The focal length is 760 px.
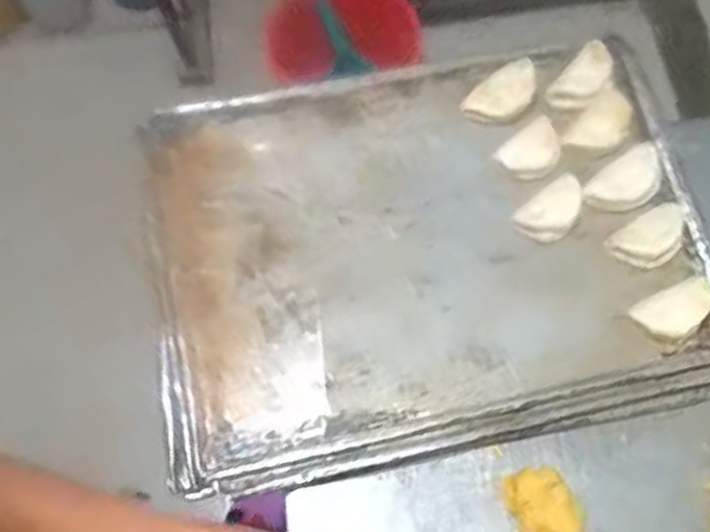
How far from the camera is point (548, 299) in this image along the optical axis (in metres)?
0.64

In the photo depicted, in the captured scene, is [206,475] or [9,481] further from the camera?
[206,475]

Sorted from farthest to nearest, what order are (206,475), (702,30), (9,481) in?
(702,30) > (206,475) > (9,481)

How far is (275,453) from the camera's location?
1.918 feet

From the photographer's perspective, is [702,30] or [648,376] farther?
[702,30]

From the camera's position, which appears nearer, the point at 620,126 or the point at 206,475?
the point at 206,475

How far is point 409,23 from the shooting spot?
60.98 inches

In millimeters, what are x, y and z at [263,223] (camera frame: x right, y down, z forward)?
(-78, -36, 661)

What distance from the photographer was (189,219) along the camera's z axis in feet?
2.18

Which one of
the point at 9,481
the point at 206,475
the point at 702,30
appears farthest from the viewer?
the point at 702,30

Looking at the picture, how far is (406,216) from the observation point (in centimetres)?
66.7

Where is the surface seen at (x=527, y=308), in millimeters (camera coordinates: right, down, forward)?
(147, 36, 631)

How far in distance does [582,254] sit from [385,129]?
210mm

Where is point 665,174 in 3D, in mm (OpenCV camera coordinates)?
(277, -81, 652)

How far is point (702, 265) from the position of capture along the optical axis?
2.075 ft

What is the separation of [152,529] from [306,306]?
0.24 metres

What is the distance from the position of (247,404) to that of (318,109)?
0.27 m

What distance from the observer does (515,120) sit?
0.68m

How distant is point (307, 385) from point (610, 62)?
1.350ft

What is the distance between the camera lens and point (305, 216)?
26.04 inches

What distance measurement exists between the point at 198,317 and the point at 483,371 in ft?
0.78

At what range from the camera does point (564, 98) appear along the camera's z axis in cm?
69.3

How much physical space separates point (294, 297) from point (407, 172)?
0.15 meters
